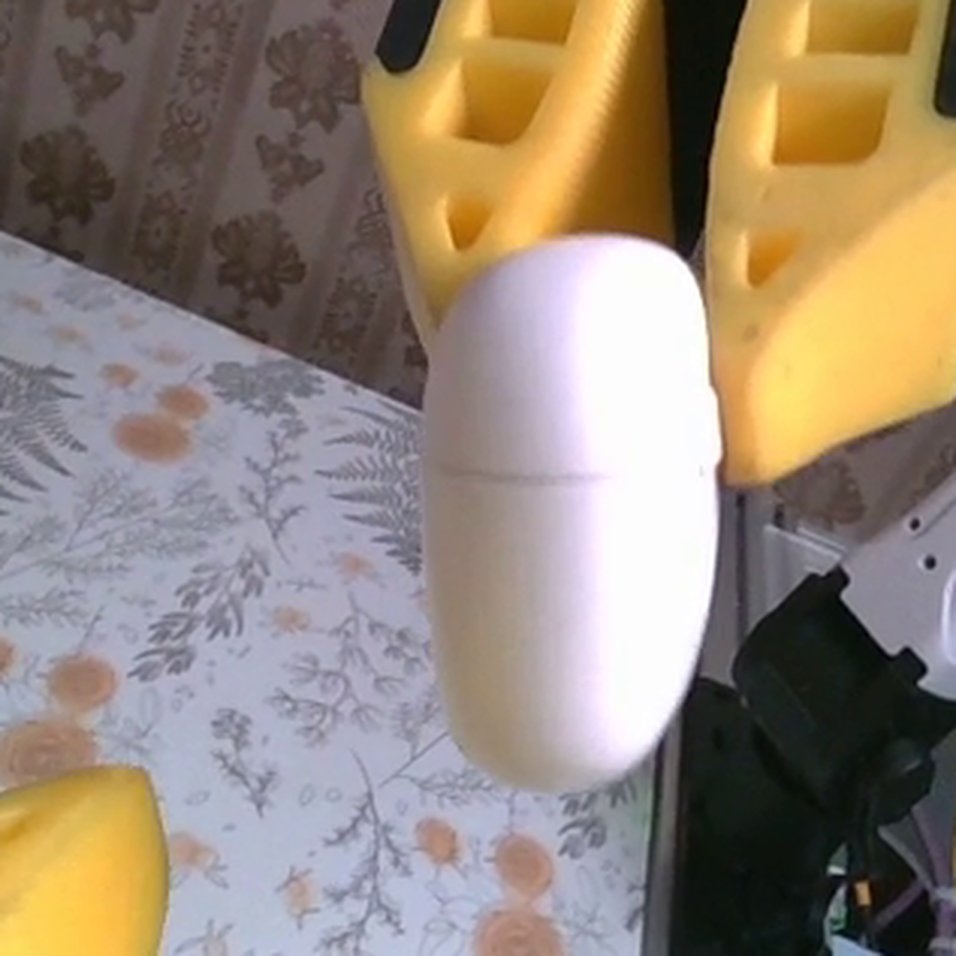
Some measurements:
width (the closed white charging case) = 23 millimeters
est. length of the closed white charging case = 43 millimeters
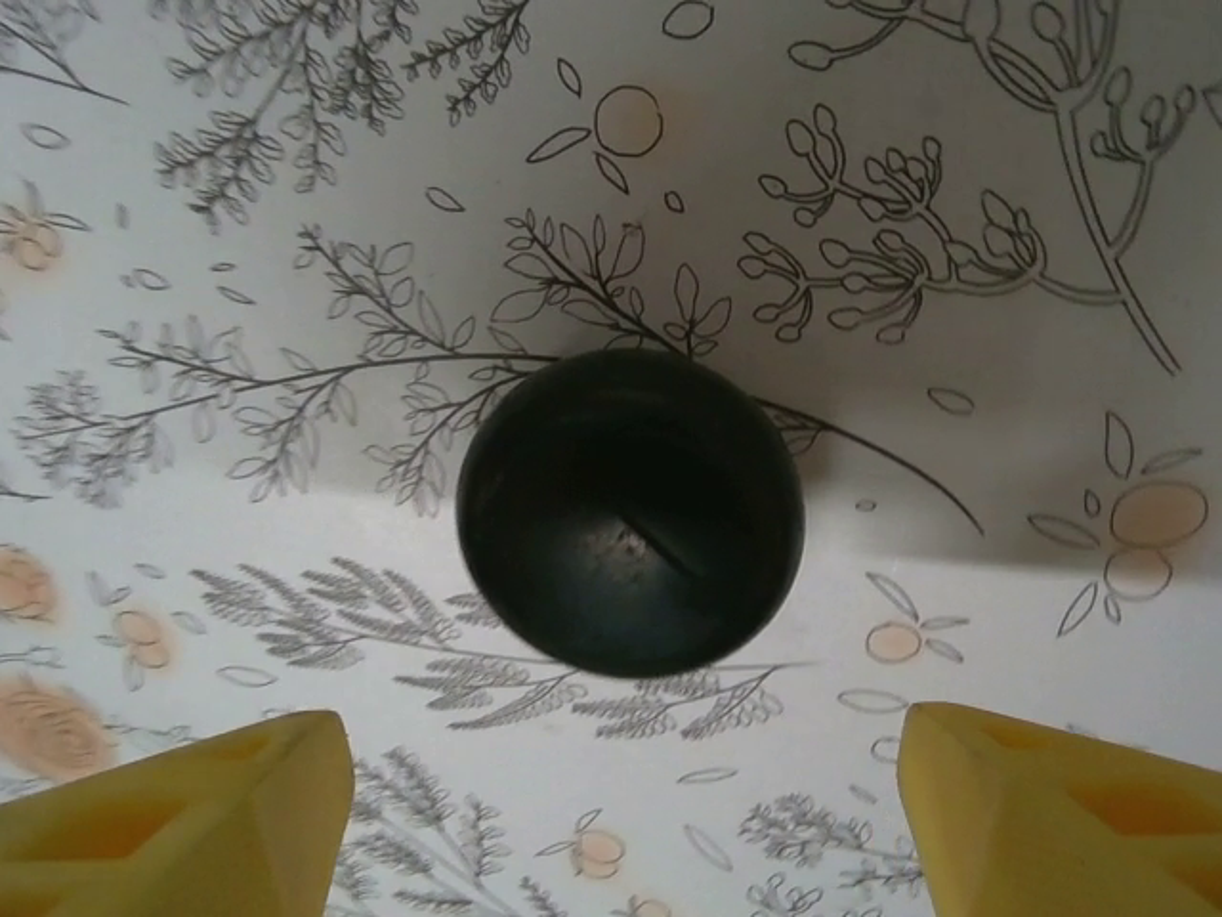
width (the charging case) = 47 millimeters
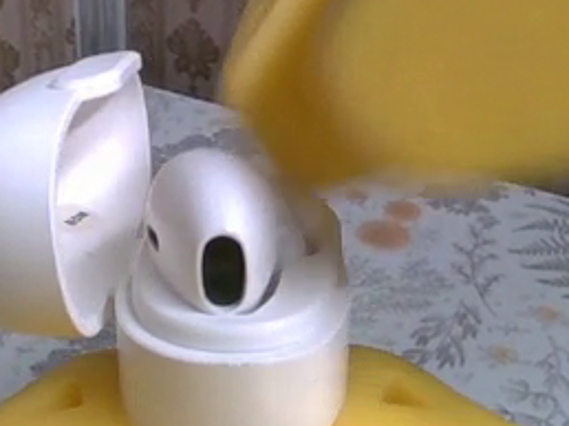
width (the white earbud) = 11 millimeters
